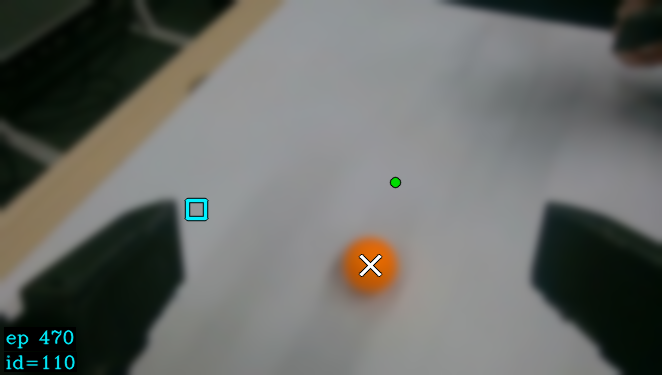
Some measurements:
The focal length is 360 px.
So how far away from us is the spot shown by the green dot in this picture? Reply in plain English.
The camera sees the spot shown by the green dot at a depth of 13.4 inches.
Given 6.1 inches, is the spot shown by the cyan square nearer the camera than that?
No.
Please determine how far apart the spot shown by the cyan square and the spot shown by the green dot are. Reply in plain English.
The actual distance between the spot shown by the cyan square and the spot shown by the green dot is close to 7.5 inches.
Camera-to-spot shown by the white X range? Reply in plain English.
From the lens, the spot shown by the white X is about 10.1 inches away.
